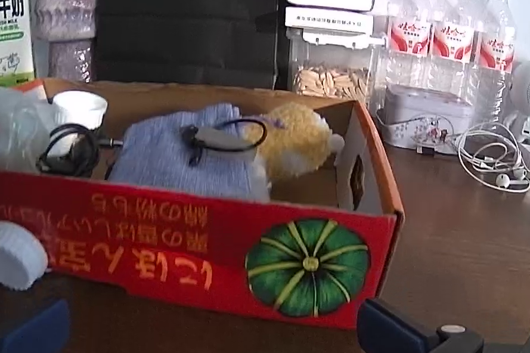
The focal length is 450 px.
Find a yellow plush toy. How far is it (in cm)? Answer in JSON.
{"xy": [300, 139], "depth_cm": 31.9}
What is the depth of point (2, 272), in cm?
23.1
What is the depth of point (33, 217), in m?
0.23
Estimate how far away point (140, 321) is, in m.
0.22
